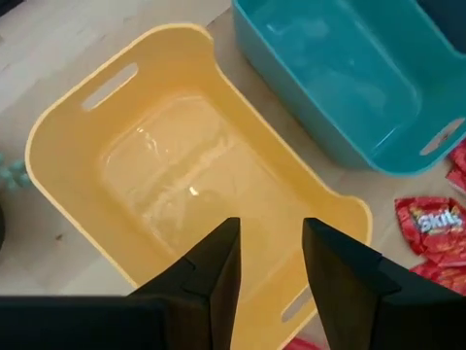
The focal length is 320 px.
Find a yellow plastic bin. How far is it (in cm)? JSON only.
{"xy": [66, 131], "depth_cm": 20.7}
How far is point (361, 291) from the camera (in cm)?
6.5
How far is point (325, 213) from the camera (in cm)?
25.4
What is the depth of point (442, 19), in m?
0.276
